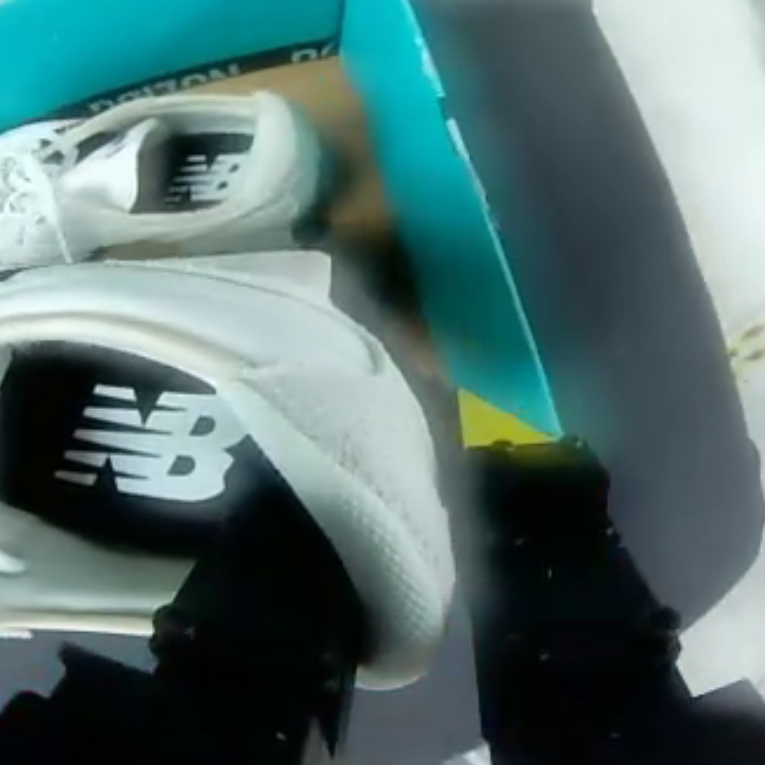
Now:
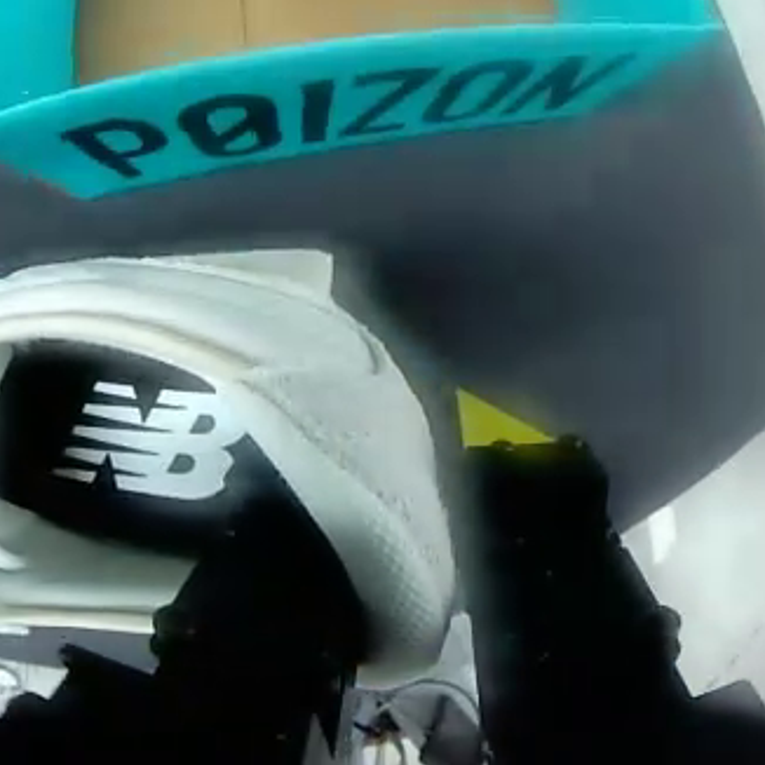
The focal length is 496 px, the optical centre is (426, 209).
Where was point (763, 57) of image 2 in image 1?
[747, 95]
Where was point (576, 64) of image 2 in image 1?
hidden
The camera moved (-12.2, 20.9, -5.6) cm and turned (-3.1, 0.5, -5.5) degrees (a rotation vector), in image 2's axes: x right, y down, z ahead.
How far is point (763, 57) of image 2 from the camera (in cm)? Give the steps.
In image 1: (747, 95)
Lens distortion: too large to triangulate
Estimated depth ≈ 153.3 cm
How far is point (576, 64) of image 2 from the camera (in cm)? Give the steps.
In image 1: hidden, so can't triangulate
Estimated depth ≈ 25.9 cm
